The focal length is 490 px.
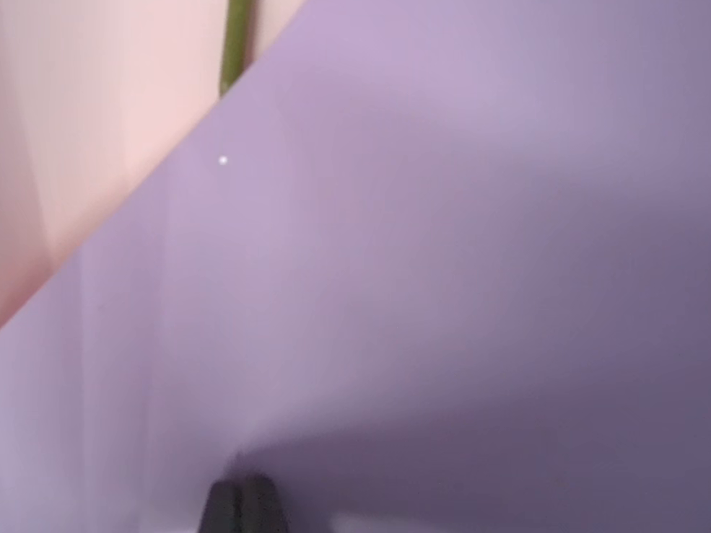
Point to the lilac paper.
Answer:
(530, 182)

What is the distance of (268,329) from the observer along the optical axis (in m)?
0.085

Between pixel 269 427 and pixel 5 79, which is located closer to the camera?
pixel 5 79

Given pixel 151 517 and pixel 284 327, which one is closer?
pixel 284 327

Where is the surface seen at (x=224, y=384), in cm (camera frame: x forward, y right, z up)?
(9.2, -2.6, -2.1)

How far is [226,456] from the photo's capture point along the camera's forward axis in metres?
0.097

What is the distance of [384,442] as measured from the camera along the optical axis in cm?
8.8

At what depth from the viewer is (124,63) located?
0.070 metres

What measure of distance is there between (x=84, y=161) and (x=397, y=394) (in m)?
0.064

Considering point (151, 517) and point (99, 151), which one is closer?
point (99, 151)

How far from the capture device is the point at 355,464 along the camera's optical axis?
0.090 meters

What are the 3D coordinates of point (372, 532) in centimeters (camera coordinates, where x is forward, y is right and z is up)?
(9.3, 0.2, -4.4)

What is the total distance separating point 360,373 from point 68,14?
7.3 centimetres

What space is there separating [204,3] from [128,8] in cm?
1.3

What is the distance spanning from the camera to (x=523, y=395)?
0.080m

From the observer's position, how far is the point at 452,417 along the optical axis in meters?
0.084

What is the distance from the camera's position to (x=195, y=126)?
0.236ft
